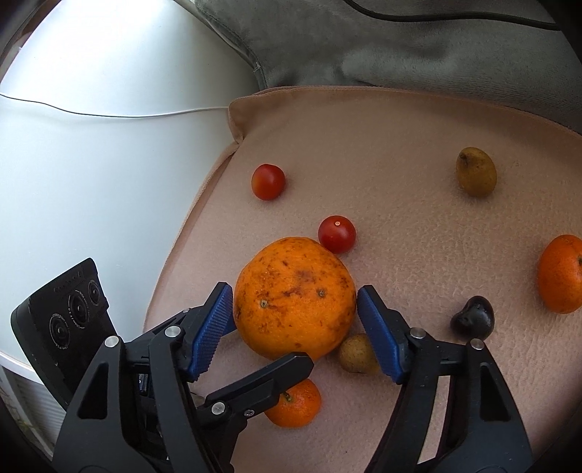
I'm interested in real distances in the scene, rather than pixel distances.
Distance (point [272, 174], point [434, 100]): 6 in
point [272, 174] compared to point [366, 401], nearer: point [366, 401]
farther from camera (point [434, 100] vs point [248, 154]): point [248, 154]
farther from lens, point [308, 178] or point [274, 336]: point [308, 178]
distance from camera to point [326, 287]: 4 in
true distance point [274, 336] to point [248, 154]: 9 in
